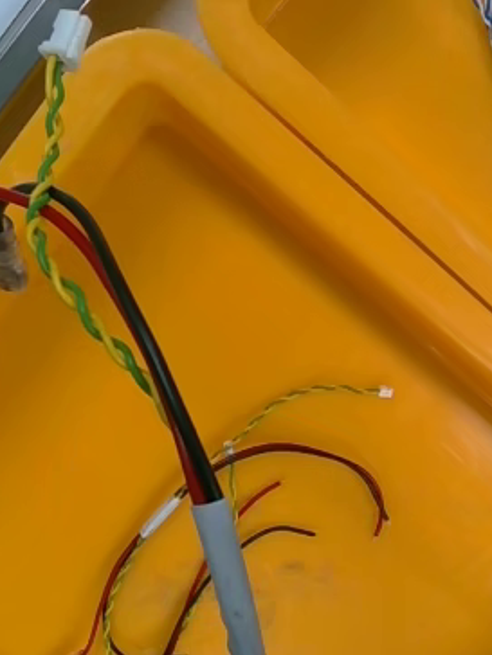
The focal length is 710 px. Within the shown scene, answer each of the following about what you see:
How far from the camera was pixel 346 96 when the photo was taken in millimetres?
275

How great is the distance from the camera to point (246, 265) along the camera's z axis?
0.931 feet

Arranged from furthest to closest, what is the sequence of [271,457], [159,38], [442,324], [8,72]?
[271,457]
[8,72]
[442,324]
[159,38]

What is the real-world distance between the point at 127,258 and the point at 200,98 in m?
0.088

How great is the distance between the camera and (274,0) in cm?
26.5

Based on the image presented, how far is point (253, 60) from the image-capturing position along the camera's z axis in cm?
21.0

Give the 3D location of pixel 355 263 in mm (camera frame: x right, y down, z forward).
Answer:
(35, -20, 225)

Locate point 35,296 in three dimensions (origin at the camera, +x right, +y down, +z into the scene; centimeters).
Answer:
(-8.3, -1.2, 28.3)

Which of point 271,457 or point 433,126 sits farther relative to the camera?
point 271,457

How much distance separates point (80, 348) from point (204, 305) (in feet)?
0.173

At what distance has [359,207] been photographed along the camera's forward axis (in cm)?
22.0

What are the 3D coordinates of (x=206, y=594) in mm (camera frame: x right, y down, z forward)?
(-17, 118, 308)

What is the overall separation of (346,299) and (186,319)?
0.213ft

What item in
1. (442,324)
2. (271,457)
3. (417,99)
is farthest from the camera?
(271,457)

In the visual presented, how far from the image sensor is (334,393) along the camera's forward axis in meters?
0.295

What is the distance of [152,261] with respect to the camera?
28.2 cm

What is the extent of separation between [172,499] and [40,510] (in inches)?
2.22

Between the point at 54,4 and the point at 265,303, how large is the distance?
13.0 centimetres

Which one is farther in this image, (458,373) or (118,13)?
(458,373)

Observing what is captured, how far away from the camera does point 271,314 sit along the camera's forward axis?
288mm

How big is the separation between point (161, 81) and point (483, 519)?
0.226m

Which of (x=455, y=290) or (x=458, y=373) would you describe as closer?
(x=455, y=290)

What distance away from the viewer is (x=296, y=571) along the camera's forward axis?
308 millimetres
